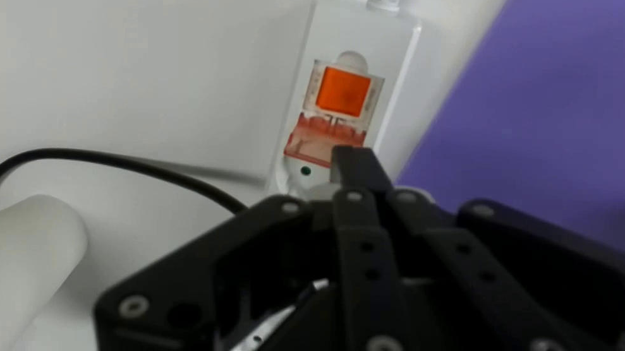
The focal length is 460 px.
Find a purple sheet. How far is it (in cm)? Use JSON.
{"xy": [548, 140], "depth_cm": 23.6}
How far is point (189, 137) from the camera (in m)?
0.286
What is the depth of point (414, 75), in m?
0.242
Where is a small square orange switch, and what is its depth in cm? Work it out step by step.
Position in the image: (343, 86)
Opposite edges: (320, 86), (365, 98)
Span in the image = √((365 - 320)² + (98 - 86)²) = 47 px
Physical span ≈ 2.1 cm
Depth = focal length · physical span / span in the image = 460 · 2.1 / 47 = 20.6 cm
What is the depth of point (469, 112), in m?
0.241
